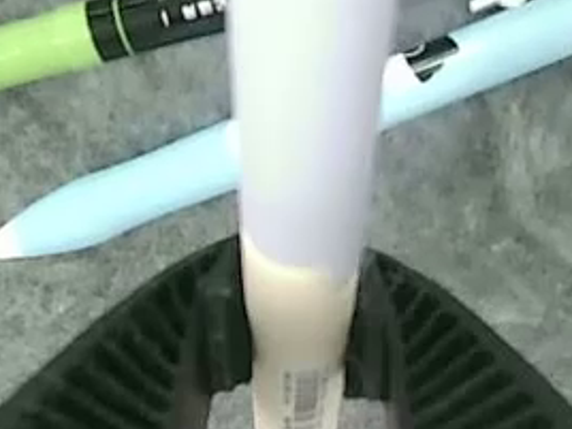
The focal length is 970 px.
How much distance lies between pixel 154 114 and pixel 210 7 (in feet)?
0.07

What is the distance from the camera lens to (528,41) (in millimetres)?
154

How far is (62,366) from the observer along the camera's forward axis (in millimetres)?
106

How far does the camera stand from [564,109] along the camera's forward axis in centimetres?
16.3

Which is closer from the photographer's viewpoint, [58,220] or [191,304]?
[191,304]

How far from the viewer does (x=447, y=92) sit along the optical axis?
157mm

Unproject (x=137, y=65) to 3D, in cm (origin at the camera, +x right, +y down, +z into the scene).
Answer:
(-2.5, -2.5, 16.0)

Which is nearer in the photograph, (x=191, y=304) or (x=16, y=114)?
(x=191, y=304)

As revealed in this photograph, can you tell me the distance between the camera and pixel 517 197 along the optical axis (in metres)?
0.17

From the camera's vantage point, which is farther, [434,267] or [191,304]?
[434,267]

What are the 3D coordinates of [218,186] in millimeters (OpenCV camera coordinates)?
(-11, -5, 163)

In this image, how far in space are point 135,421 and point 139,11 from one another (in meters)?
0.07

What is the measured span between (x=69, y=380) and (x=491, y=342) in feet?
0.15

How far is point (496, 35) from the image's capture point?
0.506ft

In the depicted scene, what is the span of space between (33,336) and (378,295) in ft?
0.25

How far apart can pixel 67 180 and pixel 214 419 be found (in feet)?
0.17

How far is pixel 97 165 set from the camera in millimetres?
166

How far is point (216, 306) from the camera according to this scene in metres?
0.12

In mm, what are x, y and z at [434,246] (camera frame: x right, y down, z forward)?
(26, 6, 171)

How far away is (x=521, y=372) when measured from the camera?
0.11m

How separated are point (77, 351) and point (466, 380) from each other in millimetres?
42
